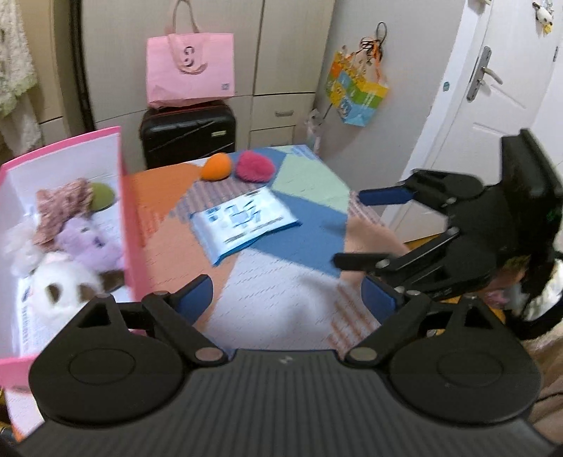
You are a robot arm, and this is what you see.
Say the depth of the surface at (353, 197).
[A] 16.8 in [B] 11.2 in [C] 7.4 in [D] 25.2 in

[A] 16.8 in

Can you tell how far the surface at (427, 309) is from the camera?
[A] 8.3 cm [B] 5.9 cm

[A] 8.3 cm

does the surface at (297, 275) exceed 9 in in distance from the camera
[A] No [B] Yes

[B] Yes

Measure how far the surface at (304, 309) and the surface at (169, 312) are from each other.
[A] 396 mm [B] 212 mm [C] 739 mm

[B] 212 mm

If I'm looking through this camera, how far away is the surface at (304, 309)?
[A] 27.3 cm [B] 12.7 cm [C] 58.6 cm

[A] 27.3 cm

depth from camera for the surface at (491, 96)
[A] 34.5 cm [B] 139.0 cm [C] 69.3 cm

[C] 69.3 cm

